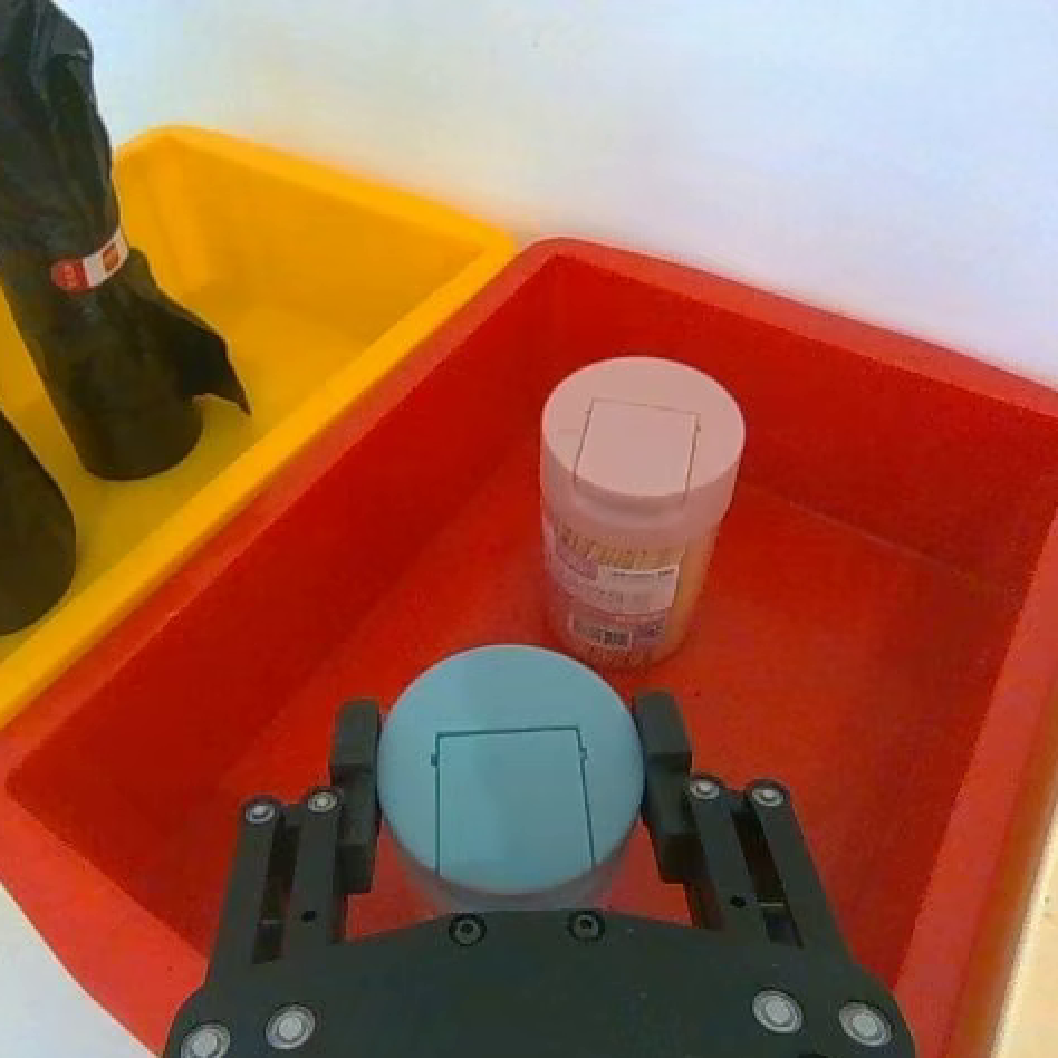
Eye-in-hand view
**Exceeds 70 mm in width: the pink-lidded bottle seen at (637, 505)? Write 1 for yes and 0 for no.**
0

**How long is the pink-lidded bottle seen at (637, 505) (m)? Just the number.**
0.087

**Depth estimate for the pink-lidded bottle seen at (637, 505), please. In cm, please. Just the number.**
20.4

